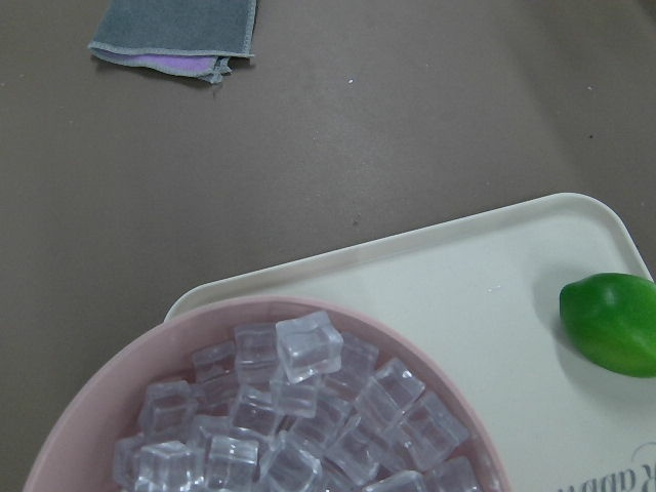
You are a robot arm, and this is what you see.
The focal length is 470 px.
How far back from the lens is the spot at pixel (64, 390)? Depth: 30.3cm.
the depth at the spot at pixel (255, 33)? I'd say 39.7cm.
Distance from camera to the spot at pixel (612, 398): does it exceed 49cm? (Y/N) N
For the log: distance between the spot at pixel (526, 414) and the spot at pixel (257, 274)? About 18.6cm.
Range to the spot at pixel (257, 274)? I'd say 31.3cm.
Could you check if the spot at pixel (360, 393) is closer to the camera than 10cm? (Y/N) N
